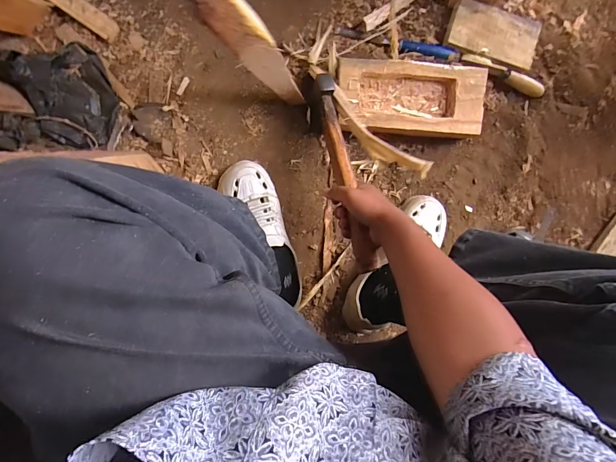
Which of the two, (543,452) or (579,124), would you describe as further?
(579,124)

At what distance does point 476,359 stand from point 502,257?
0.229 m

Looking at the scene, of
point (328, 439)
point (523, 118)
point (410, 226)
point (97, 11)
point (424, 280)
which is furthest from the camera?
point (523, 118)

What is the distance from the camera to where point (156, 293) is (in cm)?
23.9

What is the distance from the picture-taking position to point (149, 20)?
2.004ft

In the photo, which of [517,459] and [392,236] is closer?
[517,459]

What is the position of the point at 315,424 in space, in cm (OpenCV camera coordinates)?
(0.5, 14.7, 25.6)

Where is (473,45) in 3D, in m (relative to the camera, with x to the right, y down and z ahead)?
(0.320, -0.357, 0.650)

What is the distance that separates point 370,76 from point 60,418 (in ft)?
2.040

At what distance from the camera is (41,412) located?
0.224 m

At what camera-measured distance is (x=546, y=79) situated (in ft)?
2.316

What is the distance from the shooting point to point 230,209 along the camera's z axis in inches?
18.29

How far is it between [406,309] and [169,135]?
0.500 meters

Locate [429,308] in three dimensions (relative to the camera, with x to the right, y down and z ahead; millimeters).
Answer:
(124, 79, 344)

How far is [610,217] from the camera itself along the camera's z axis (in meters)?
0.714

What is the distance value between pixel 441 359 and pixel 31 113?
27.92 inches

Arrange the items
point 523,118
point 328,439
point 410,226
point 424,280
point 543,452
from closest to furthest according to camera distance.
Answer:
point 543,452
point 328,439
point 424,280
point 410,226
point 523,118

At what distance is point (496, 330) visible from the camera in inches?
11.68

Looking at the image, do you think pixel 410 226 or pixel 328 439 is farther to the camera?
pixel 410 226

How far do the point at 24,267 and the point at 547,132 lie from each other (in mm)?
885

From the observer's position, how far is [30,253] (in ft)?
0.628

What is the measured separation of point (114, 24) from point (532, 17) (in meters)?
0.802

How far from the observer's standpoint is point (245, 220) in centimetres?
49.2
